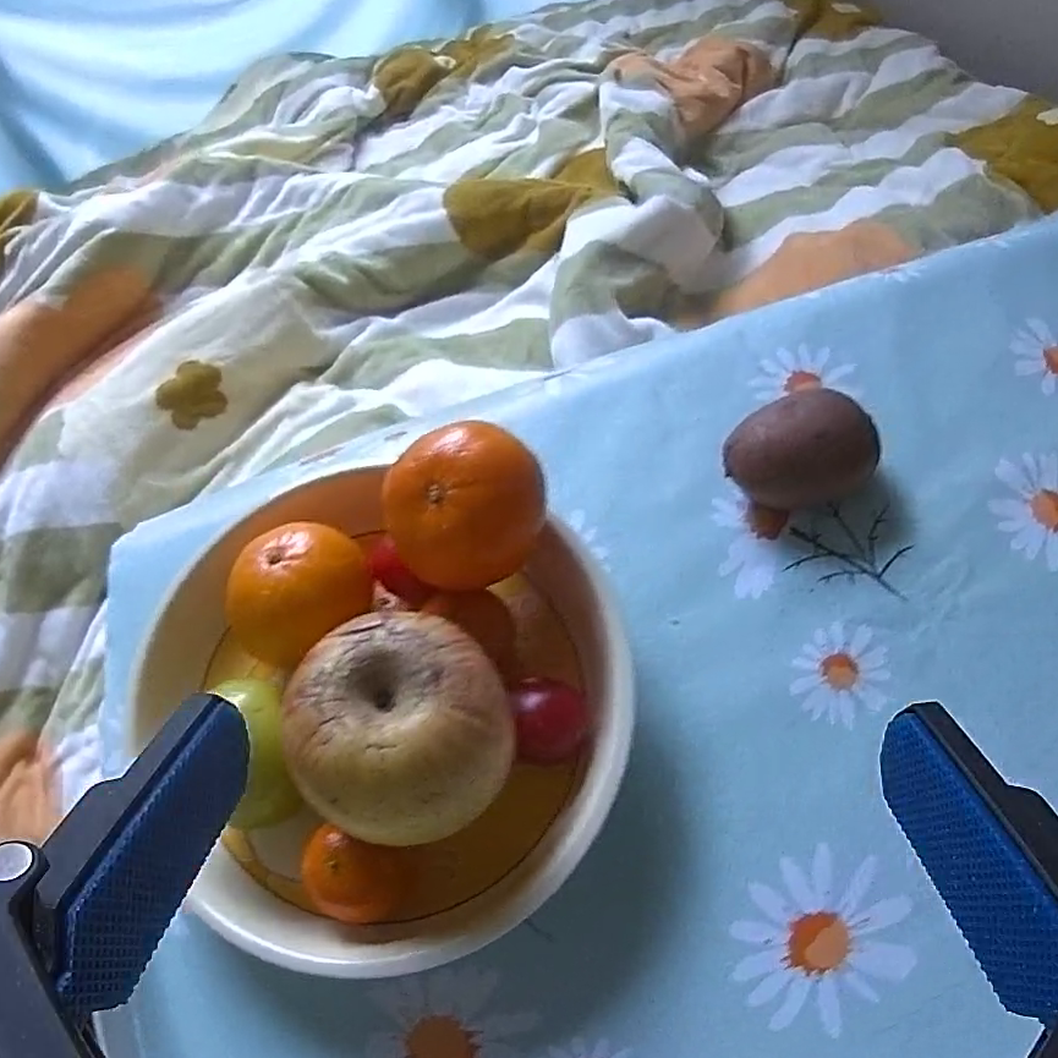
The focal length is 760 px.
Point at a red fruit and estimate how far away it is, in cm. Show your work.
Location: (553, 719)
Edges: (548, 676), (554, 764)
Apparent size = √((554 - 548)² + (764 - 676)²) = 88 px
Real size ≈ 3.0 cm
Depth = focal length · real size / apparent size = 760 · 3.0 / 88 = 25.9 cm
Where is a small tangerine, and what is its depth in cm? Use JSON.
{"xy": [355, 872], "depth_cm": 21.2}
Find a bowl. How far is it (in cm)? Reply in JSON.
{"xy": [612, 719], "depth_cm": 23.4}
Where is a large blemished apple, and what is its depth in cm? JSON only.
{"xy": [398, 725], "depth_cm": 19.8}
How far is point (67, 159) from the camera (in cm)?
113.2
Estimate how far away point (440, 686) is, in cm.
20.6
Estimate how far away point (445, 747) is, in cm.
19.6
